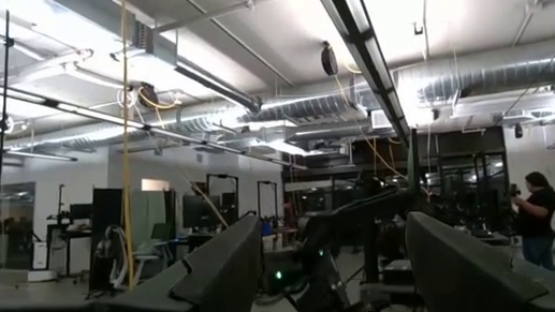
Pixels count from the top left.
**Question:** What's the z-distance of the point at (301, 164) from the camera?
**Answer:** 546.5 centimeters

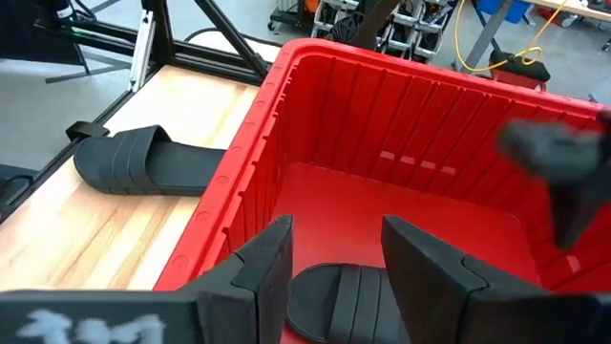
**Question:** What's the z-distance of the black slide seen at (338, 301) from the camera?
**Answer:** 33.4 centimeters

